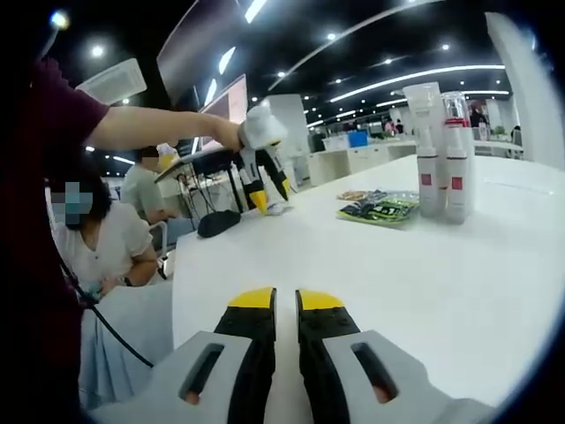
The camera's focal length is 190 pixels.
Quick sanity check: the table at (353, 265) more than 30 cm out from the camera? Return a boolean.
False
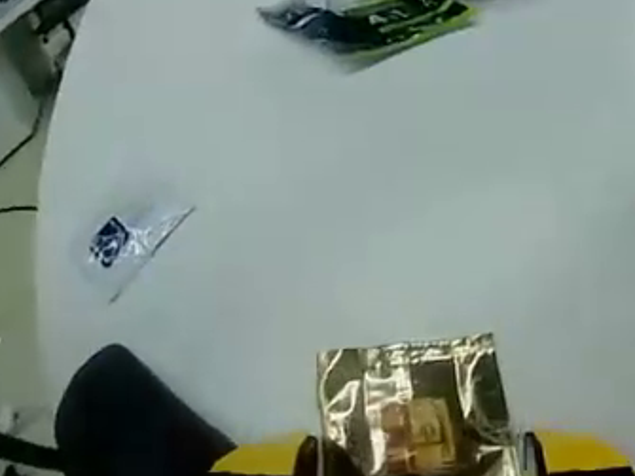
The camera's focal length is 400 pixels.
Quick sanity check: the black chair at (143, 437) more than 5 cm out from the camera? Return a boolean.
True
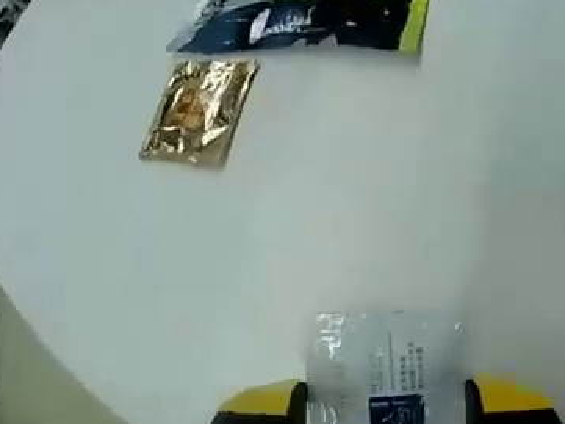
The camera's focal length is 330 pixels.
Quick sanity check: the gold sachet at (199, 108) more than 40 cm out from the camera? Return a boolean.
False
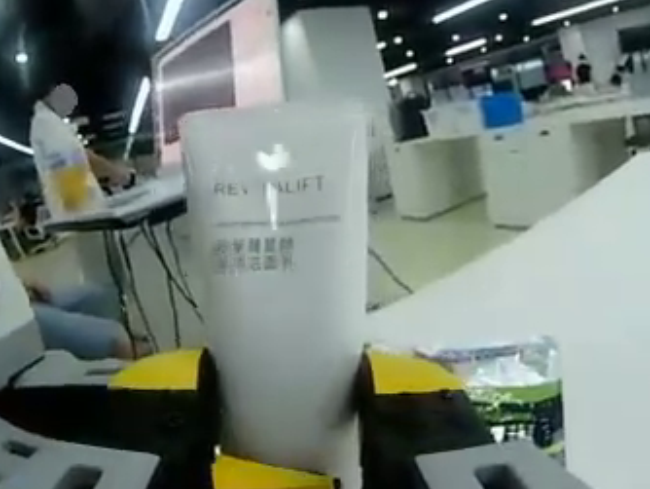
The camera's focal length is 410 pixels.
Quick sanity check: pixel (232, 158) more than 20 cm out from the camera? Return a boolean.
False
